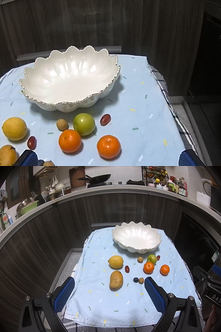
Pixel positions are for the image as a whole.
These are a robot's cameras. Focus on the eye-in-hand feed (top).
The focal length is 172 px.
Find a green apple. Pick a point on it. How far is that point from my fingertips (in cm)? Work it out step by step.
Where the fingertips would meet: pixel (109, 148), depth ~ 12.9 cm
Green apple: pixel (84, 123), depth ~ 34.3 cm
Ahead = object depth - fingertip depth = 34.3 - 12.9 = 21.4 cm
Right of the fingertips ~ -5.0 cm
Down from the fingertips ~ 0.9 cm
Distance = sqrt(ahead**2 + right**2 + down**2) = sqrt(21.4**2 + (-5.0)**2 + 0.9**2) = 22.0 cm
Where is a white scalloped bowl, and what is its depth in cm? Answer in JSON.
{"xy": [71, 80], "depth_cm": 51.7}
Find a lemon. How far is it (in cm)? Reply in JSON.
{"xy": [14, 128], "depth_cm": 33.1}
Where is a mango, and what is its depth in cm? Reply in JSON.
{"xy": [4, 159], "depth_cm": 28.1}
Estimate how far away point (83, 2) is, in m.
0.67
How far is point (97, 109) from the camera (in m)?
0.42
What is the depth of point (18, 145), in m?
0.34
